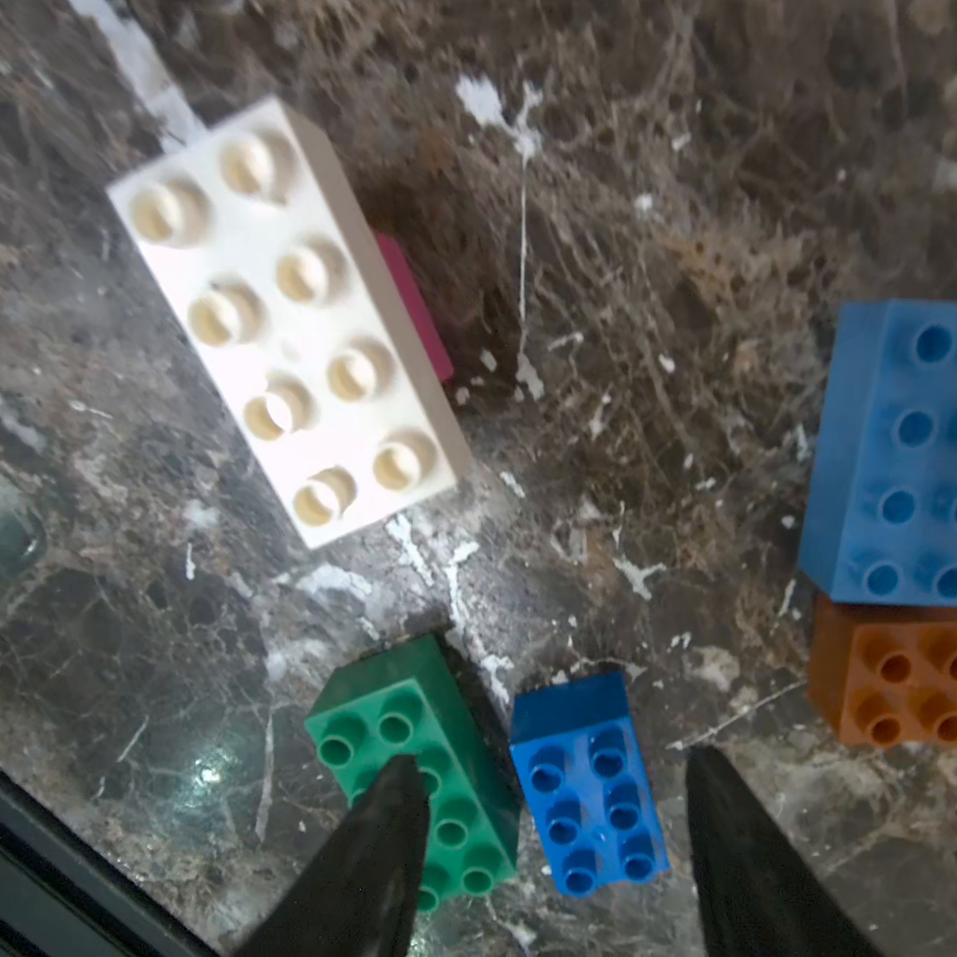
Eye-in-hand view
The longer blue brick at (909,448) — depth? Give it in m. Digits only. 0.113
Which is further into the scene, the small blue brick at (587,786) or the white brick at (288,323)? small blue brick
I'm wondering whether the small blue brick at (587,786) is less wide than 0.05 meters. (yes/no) yes
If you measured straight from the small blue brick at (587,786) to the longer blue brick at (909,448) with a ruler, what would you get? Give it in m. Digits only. 0.107
